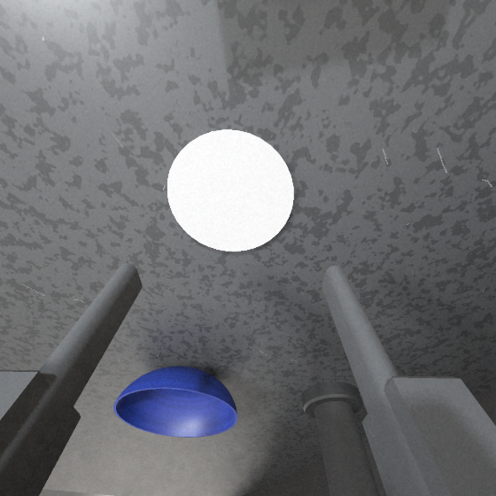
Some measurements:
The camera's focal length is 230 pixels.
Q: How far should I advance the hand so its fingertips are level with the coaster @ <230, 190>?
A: 0.075 m
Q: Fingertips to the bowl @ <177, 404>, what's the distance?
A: 0.354 m
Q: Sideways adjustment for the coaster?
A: left 0.005 m
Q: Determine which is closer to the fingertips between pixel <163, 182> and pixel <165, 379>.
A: pixel <163, 182>
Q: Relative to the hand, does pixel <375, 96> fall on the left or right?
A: right
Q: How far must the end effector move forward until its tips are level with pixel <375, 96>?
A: 0.078 m
